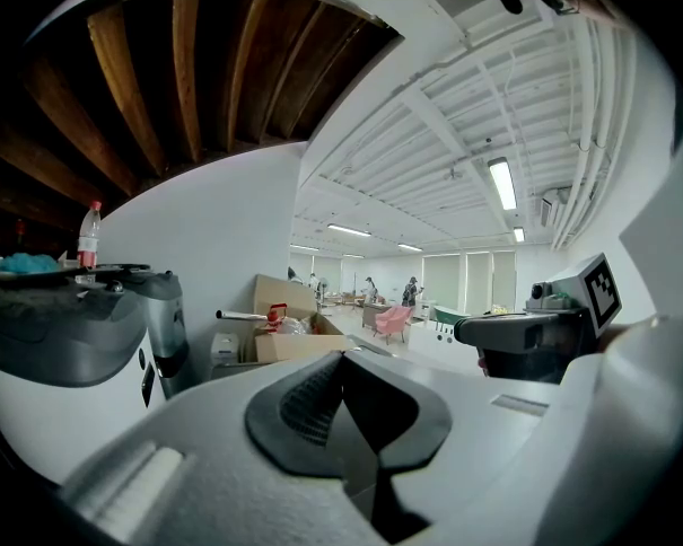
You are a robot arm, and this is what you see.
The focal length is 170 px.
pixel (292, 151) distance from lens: 4.9 feet
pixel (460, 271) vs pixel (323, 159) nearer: pixel (323, 159)
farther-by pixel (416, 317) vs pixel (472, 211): 9.3 feet
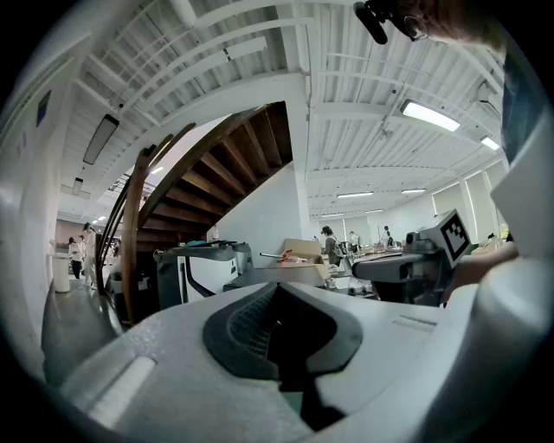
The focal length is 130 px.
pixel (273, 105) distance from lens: 3.9 feet
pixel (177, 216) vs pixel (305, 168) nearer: pixel (177, 216)
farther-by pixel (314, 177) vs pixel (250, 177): 2.9 feet
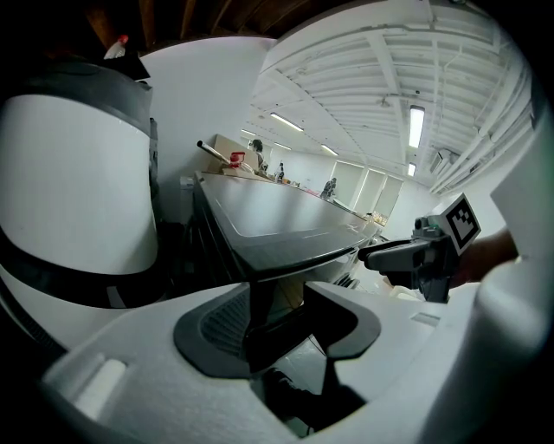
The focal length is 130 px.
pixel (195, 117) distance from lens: 3.1 feet
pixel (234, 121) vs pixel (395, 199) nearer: pixel (234, 121)
